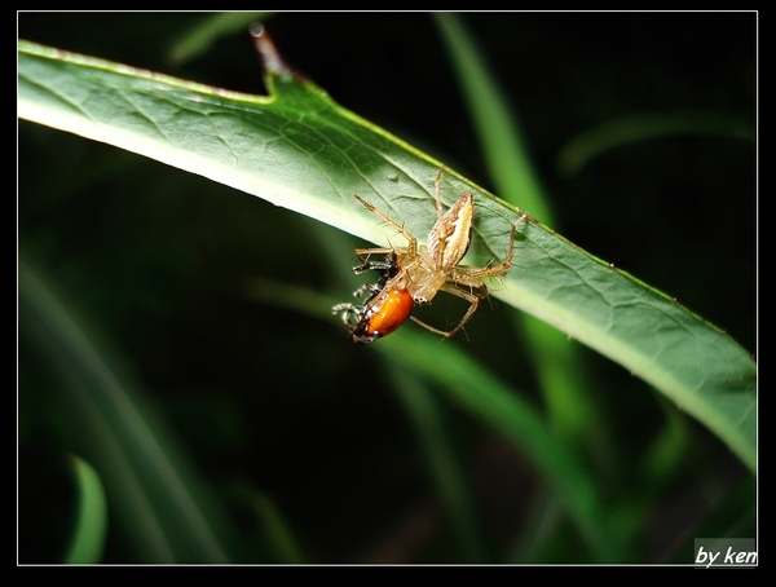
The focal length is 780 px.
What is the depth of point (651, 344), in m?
0.050
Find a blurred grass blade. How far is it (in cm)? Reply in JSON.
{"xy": [533, 199], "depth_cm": 7.2}
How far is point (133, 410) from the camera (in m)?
0.073
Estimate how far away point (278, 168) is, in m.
0.046
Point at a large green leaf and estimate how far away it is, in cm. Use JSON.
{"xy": [401, 186], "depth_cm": 4.6}
